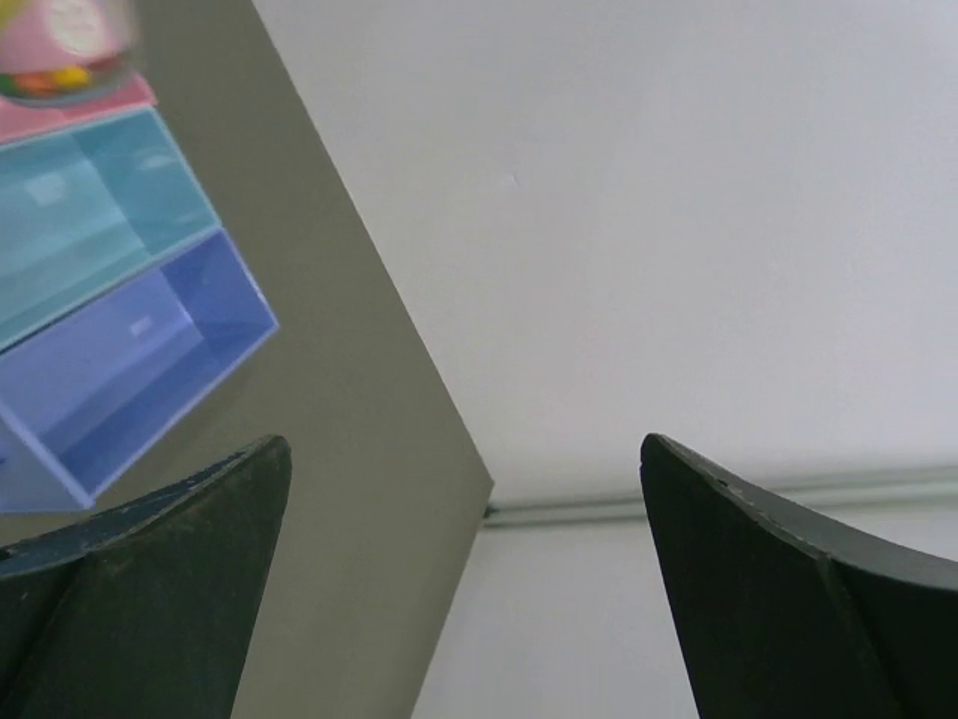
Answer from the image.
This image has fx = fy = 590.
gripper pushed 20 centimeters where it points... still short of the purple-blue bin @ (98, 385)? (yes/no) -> no
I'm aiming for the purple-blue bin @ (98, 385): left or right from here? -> left
